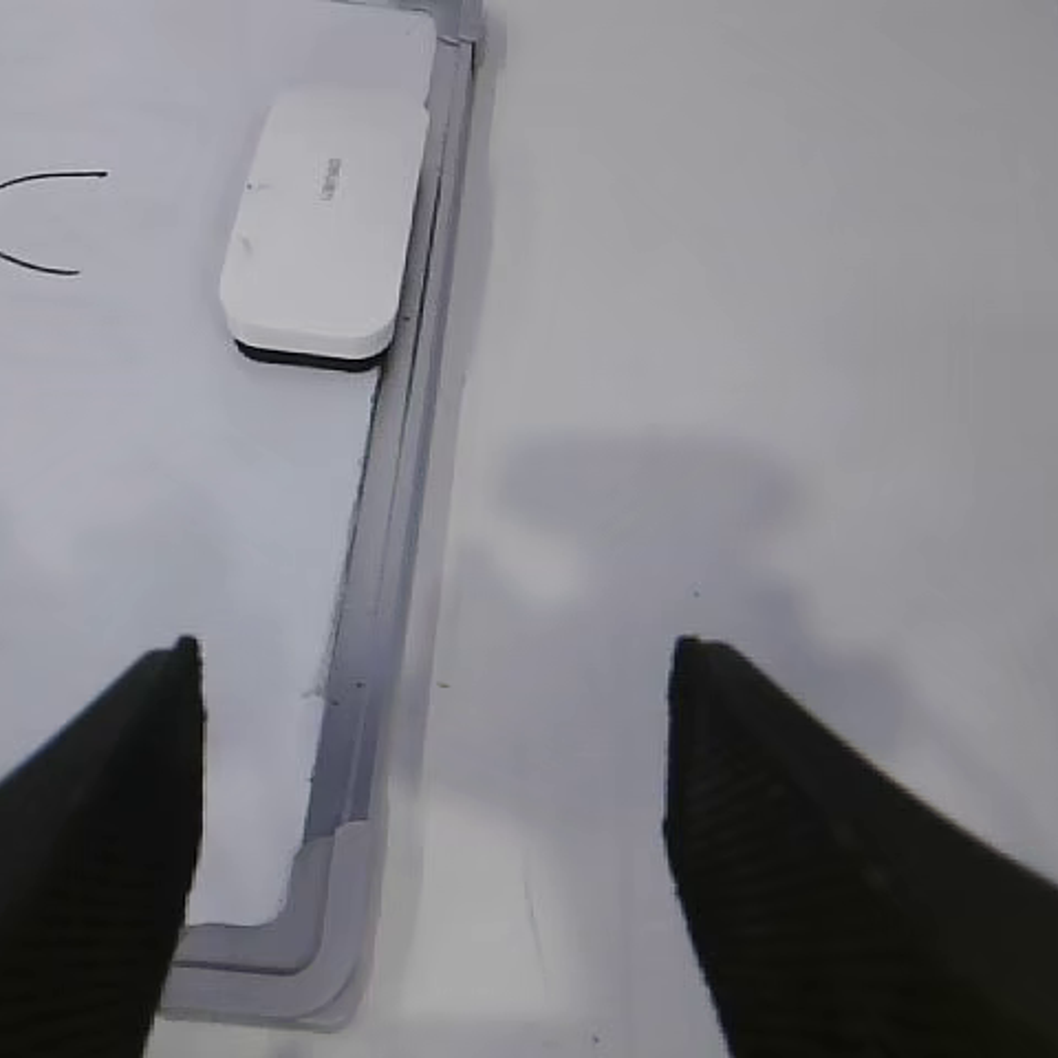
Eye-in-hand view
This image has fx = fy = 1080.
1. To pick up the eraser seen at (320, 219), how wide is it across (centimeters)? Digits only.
6.1
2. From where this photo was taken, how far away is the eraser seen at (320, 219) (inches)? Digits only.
14.9
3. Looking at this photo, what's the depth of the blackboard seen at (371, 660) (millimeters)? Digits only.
322
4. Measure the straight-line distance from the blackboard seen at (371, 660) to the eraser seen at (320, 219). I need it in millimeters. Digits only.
158
